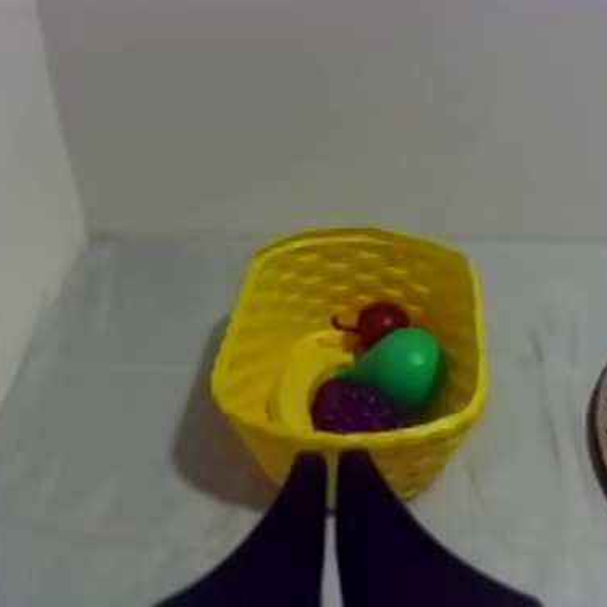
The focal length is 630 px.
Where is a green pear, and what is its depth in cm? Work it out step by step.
Position in the image: (404, 367)
Opposite edges: (372, 347), (441, 385)
Size in the image = sqrt((441 - 372)**2 + (385 - 347)**2) = 79 px
Actual size ~ 6.4 cm
Depth = focal length * actual size / size in the image = 630 * 6.4 / 79 = 51.0 cm
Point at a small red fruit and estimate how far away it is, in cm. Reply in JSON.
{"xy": [383, 320], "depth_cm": 56.1}
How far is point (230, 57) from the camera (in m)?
0.619
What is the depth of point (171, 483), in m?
0.482
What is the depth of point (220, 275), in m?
0.695
